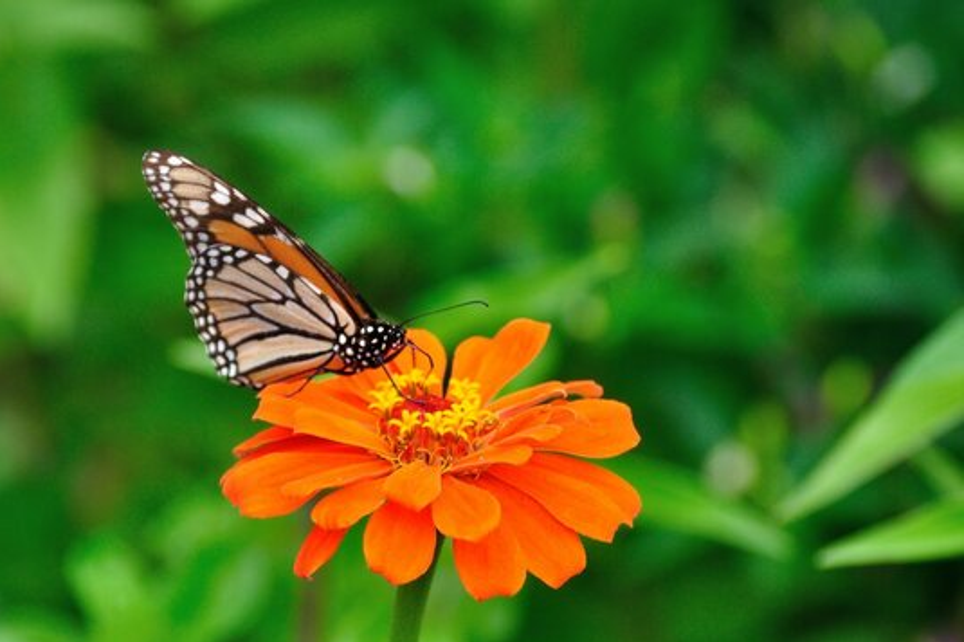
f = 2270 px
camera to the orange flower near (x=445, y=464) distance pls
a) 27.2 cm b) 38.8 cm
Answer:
b)
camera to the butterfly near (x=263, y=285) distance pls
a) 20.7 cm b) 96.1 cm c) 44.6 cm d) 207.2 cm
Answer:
c)
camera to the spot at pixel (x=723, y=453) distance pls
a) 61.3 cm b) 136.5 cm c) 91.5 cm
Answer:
a)
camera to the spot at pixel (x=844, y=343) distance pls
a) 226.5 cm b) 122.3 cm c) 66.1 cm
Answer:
c)
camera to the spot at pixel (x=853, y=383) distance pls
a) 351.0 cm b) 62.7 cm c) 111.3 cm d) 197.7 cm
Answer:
b)
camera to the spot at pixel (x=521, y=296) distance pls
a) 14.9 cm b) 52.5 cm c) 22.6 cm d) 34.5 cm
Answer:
b)
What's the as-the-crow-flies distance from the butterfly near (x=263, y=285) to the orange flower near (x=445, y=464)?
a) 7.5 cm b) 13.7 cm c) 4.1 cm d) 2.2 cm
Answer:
a)
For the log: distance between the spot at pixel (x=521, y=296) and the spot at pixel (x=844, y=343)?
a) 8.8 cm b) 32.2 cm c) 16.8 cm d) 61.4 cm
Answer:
c)
